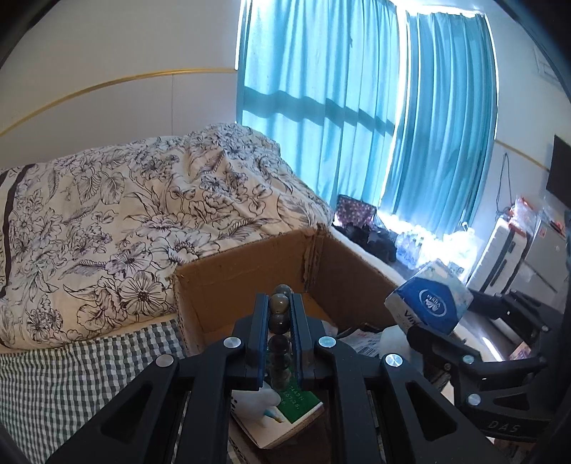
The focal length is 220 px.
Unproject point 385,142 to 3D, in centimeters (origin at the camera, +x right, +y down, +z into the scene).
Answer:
(99.0, -93.7, 167.6)

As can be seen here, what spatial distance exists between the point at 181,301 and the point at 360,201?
1.866 meters

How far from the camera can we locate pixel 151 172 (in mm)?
486

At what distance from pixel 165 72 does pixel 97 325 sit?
1.063m

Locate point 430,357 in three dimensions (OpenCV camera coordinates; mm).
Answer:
(90, 65, 92)

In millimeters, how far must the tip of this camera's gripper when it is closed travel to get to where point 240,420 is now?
133

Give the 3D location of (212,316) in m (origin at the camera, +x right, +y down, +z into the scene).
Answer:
(-0.098, 0.110, 0.315)

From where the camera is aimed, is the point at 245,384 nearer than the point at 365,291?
Yes

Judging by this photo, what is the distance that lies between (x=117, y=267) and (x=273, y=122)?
3.938 feet

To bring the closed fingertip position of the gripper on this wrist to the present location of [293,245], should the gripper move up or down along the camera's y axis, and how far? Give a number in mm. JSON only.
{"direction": "up", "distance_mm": 34}

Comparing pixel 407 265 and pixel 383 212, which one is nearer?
pixel 407 265

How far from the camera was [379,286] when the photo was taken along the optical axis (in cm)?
25.1

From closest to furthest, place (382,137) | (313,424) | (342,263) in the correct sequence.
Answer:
1. (313,424)
2. (342,263)
3. (382,137)

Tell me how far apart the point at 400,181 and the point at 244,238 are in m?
2.015

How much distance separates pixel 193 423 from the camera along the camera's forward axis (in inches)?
1.50

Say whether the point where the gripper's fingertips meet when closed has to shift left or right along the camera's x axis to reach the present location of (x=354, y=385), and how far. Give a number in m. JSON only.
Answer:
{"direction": "right", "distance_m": 0.023}

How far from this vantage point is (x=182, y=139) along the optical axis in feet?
1.955

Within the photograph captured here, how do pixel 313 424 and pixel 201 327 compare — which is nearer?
pixel 313 424

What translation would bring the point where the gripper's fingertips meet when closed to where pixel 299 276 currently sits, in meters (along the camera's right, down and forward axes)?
(0.040, 0.019, 0.244)

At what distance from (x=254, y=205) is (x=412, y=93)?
206.0cm

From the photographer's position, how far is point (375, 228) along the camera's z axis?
1833mm

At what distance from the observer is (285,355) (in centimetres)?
10.1

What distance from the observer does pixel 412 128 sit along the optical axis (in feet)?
5.076

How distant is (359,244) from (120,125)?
1739 mm

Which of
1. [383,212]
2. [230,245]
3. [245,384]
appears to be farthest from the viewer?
[383,212]

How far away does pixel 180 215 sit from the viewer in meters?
0.460

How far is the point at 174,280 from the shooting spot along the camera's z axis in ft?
0.759
